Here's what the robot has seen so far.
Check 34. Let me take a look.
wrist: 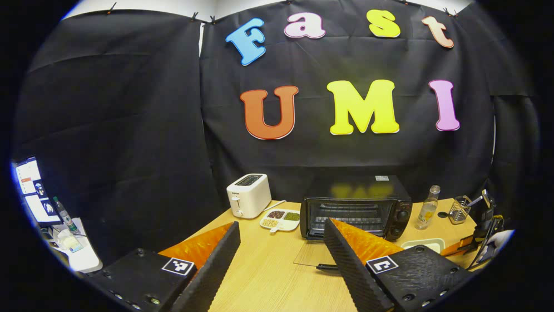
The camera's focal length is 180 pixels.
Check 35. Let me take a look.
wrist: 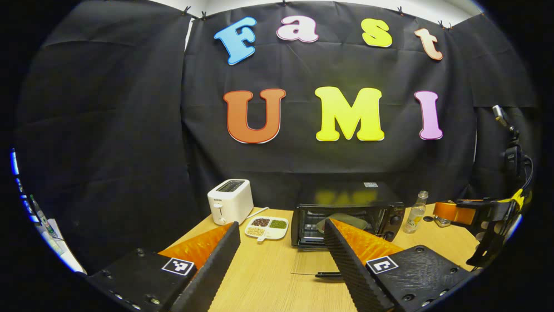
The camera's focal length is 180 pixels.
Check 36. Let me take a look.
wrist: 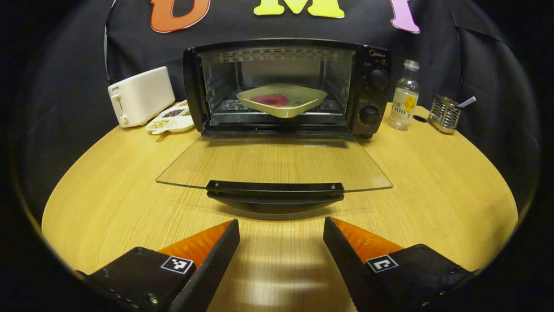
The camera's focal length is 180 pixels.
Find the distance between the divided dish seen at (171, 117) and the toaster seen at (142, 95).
12.7 centimetres.
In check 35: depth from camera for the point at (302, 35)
73.0 centimetres.
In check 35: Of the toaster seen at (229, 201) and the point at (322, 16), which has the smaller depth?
The toaster seen at (229, 201).
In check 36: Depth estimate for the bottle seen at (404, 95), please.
27.7 centimetres.
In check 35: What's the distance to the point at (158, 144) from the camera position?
70.2 centimetres.
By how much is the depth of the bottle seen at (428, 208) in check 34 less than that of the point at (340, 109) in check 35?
37.2 centimetres.
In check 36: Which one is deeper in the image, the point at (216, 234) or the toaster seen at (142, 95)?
The toaster seen at (142, 95).
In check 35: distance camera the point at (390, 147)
72.1 centimetres.
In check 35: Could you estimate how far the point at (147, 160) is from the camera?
65.9 centimetres.
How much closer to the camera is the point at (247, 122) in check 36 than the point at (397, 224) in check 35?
8.8 centimetres.
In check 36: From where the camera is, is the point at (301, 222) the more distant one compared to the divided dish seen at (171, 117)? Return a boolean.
False
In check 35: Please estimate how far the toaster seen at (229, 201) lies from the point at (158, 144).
47.6 centimetres.
